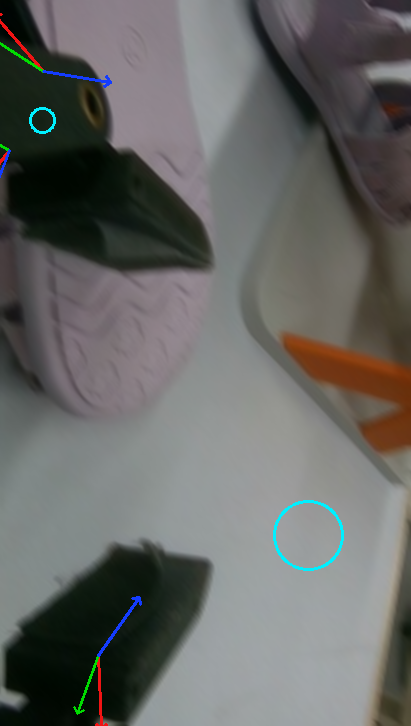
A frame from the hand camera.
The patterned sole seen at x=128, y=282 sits 12 centimeters from the camera.
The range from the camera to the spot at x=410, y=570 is 204 centimeters.
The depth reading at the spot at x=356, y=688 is 30 centimeters.
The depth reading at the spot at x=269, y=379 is 24 centimeters.
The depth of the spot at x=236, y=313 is 22 centimeters.
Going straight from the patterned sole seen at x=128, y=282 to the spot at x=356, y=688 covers 34 centimeters.
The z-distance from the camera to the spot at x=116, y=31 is 10 centimeters.
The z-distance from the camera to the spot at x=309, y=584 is 26 centimeters.
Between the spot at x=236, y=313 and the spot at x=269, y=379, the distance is 4 centimeters.
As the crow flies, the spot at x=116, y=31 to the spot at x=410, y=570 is 247 centimeters.
